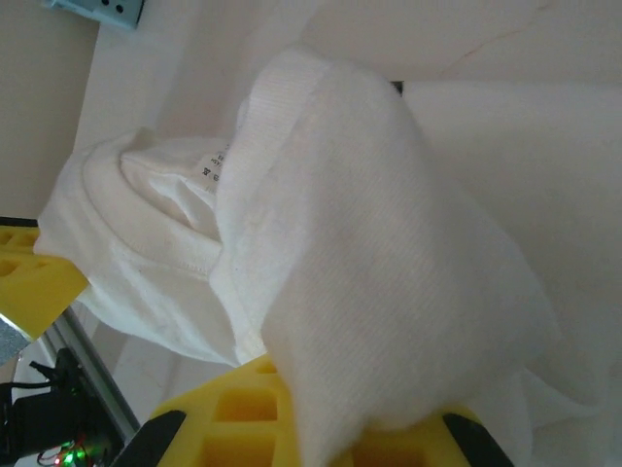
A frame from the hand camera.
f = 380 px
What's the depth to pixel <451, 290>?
around 6.2 cm
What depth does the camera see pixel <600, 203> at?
around 14.6 cm
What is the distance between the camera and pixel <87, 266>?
around 17.2 cm
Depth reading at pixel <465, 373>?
around 6.2 cm
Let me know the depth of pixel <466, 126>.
around 18.3 cm
